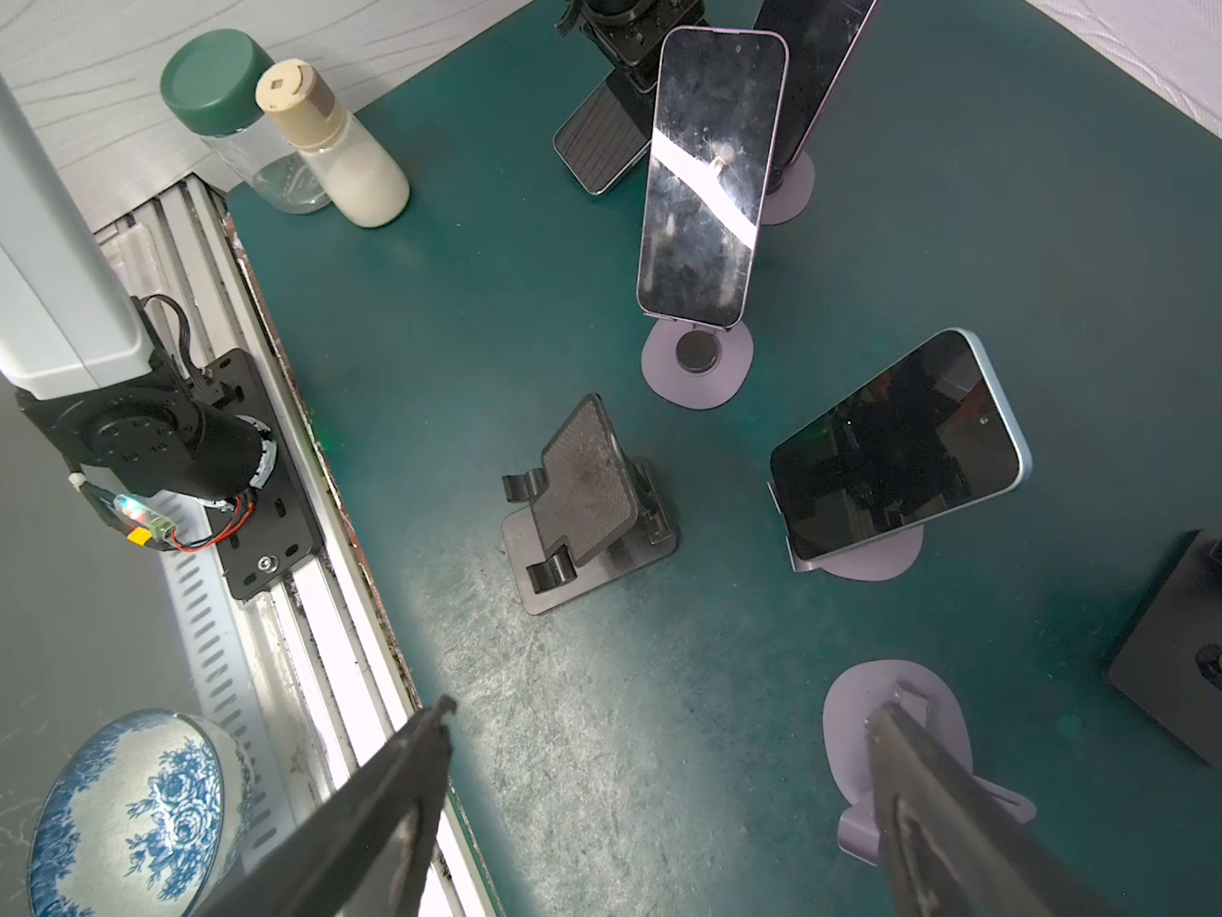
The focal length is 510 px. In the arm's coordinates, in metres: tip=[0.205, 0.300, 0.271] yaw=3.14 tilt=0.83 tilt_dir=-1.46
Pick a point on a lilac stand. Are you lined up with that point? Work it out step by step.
Lilac stand: pixel (695, 390)
Where the gripper would land, going straight down: (702, 672)
Offset right in the image ~ 0.002 m
Offset up in the image ~ 0.186 m
Image right, in the arm's axes = (cos(yaw), sin(yaw)) = (cos(3.14), sin(3.14)) = (-1.000, 0.002)
Image up, in the arm's axes = (-sin(yaw), cos(yaw)) = (-0.002, -1.000)
Move = offset right * image right + offset up * image up = 0.002 * (-1.000, 0.002) + 0.186 * (-0.002, -1.000) = (-0.002, -0.186) m
Goal = tip + move = (0.205, 0.300) + (-0.002, -0.186) = (0.203, 0.114) m
Length of the move = sqrt((-0.002)**2 + (-0.186)**2) = 0.186 m
Lined up (within 0.02 m)? 0.186 >= 0.02, so no
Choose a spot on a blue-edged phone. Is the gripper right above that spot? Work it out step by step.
Blue-edged phone: pixel (919, 447)
Where the gripper would land, going straight down: (702, 672)
Offset right in the image ~ 0.108 m
Offset up in the image ~ 0.095 m
Image right, in the arm's axes = (cos(yaw), sin(yaw)) = (cos(3.14), sin(3.14)) = (-1.000, 0.002)
Image up, in the arm's axes = (-sin(yaw), cos(yaw)) = (-0.002, -1.000)
Move = offset right * image right + offset up * image up = 0.108 * (-1.000, 0.002) + 0.095 * (-0.002, -1.000) = (-0.108, -0.095) m
Goal = tip + move = (0.205, 0.300) + (-0.108, -0.095) = (0.097, 0.205) m
Length of the move = sqrt((-0.108)**2 + (-0.095)**2) = 0.144 m
Lined up (within 0.02 m)? 0.144 >= 0.02, so no
